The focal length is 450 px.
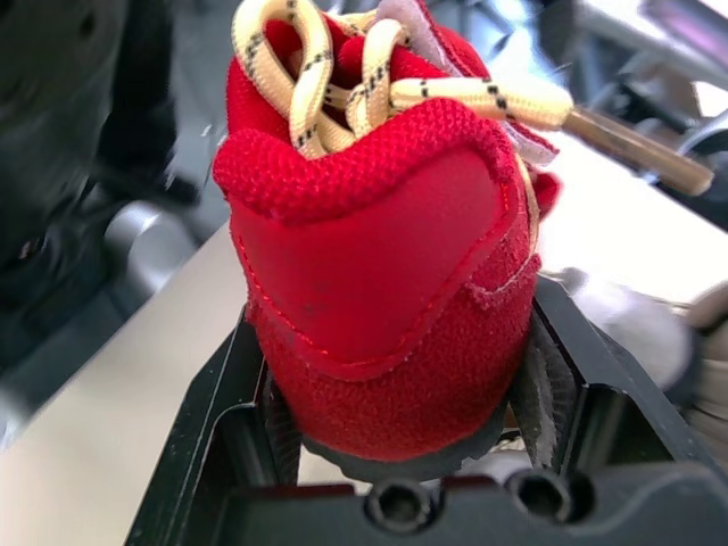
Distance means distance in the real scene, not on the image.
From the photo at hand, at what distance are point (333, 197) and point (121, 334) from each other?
331 mm

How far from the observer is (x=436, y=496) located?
54mm

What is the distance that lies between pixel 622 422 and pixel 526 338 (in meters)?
0.019

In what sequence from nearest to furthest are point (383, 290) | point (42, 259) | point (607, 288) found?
point (383, 290)
point (607, 288)
point (42, 259)

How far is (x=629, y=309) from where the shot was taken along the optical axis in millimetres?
179

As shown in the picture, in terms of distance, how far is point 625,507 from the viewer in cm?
5.0

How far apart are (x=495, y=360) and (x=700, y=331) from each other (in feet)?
0.664

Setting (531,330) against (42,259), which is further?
(42,259)

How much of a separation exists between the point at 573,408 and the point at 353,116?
5.3 centimetres

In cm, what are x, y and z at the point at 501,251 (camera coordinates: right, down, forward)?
(1.9, -0.3, 6.2)

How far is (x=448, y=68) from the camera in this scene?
0.073 meters

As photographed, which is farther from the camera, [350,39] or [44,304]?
[44,304]

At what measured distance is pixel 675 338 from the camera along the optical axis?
0.181 meters

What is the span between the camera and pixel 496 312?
64mm

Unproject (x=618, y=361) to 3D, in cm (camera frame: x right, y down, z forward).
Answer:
(3.8, 1.3, 6.6)

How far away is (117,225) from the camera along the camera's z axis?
1.455 ft

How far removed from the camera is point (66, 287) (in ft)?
1.300

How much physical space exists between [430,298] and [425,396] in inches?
0.63

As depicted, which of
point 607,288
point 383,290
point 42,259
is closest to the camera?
point 383,290

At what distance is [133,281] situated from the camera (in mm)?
485

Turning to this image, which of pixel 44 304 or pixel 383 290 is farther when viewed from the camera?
pixel 44 304

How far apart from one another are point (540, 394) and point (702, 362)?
6.25 inches

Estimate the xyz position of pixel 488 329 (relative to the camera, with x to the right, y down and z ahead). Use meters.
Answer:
(0.018, 0.008, 0.064)
